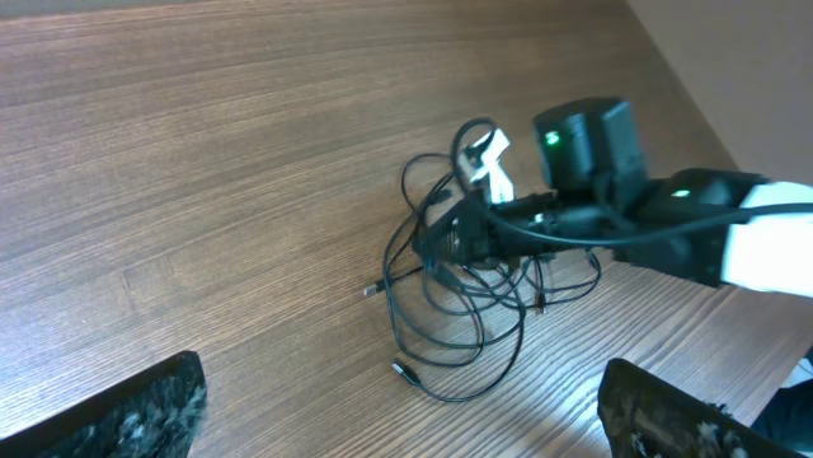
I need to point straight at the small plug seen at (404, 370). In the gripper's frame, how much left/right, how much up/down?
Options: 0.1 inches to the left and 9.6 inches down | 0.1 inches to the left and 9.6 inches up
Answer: 0.1 inches to the left and 9.6 inches down
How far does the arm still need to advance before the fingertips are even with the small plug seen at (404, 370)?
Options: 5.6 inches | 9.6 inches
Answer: 9.6 inches
